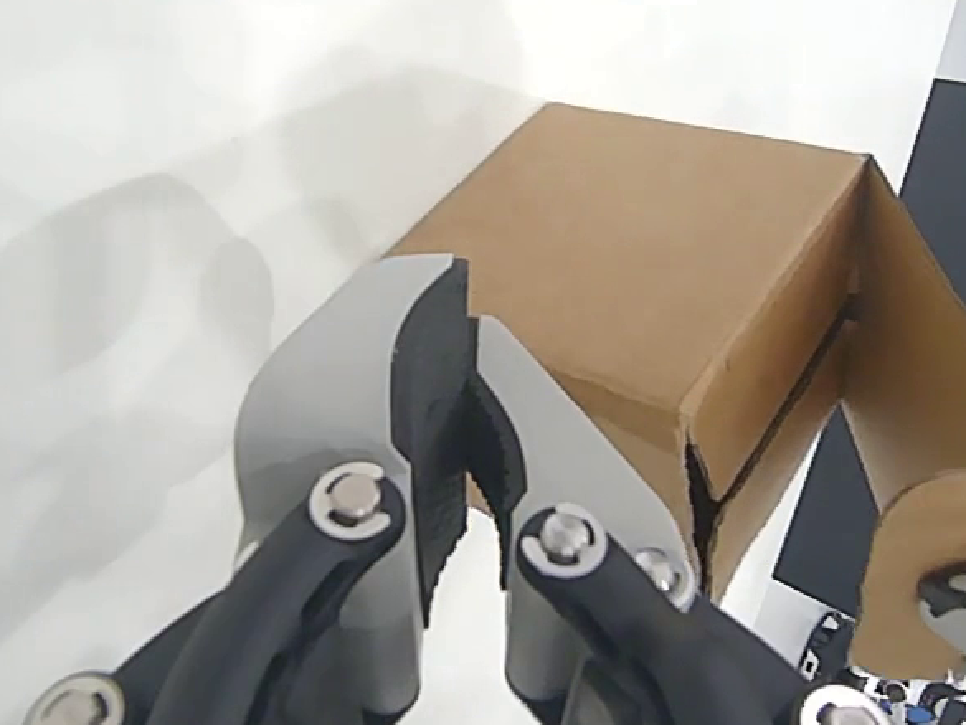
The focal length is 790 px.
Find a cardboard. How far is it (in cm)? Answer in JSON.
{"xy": [709, 288], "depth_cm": 14.9}
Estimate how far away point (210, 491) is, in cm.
16.1
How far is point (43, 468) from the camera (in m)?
0.131
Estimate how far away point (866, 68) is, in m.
0.413
